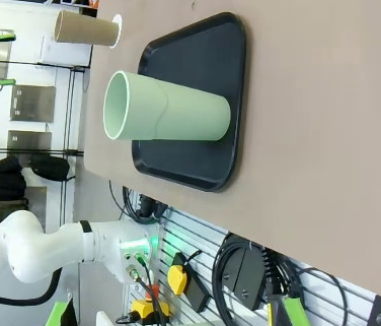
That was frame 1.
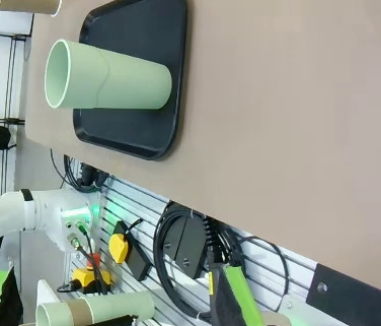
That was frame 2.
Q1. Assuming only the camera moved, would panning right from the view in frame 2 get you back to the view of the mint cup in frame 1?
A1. no

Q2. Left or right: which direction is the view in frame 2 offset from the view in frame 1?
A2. right

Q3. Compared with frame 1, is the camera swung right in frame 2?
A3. yes

